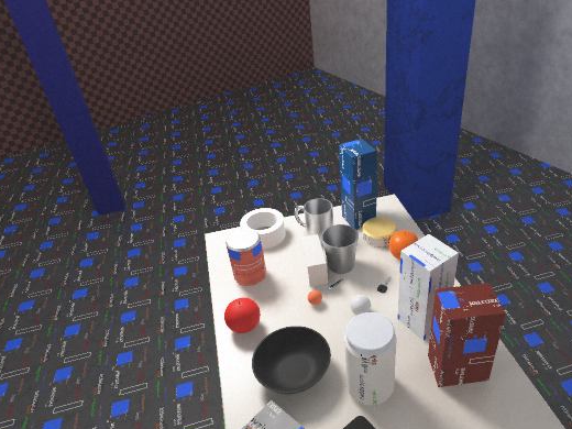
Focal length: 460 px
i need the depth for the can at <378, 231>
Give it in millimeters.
1095 millimeters
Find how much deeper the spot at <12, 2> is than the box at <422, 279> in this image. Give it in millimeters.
1546 millimeters
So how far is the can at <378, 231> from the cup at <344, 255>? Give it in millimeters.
143 millimeters
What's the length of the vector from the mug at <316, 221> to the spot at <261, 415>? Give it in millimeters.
463 millimeters
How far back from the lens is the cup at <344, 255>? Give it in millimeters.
1000 millimeters
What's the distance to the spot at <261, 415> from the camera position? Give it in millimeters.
766 millimeters
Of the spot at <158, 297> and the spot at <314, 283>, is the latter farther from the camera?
No
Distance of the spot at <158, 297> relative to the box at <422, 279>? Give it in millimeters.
1845 millimeters
